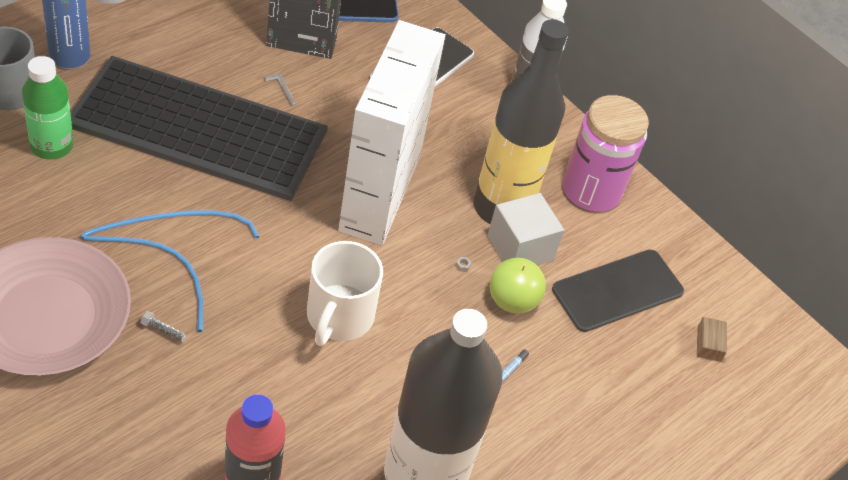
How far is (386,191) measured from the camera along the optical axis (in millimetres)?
1465

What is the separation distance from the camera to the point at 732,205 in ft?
6.151

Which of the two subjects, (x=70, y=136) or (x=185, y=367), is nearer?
(x=185, y=367)

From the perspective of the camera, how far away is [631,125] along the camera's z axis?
5.023 ft

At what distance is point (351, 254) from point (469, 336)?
37.6 centimetres

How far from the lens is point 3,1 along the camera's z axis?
103.83 inches

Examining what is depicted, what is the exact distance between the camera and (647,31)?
1.850 m

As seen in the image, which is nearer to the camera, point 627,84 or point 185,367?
point 185,367

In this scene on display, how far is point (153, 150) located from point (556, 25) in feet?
1.736

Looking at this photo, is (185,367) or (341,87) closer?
(185,367)

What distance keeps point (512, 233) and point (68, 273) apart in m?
0.516

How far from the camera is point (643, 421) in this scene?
1.438 m

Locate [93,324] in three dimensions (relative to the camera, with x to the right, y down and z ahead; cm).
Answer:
(-36.7, 9.4, 141.0)

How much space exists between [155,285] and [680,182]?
2.829 feet

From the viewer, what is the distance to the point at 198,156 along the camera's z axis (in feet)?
5.141

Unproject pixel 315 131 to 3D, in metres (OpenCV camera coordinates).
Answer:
(-0.139, -0.139, 1.620)

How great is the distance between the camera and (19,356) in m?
1.368
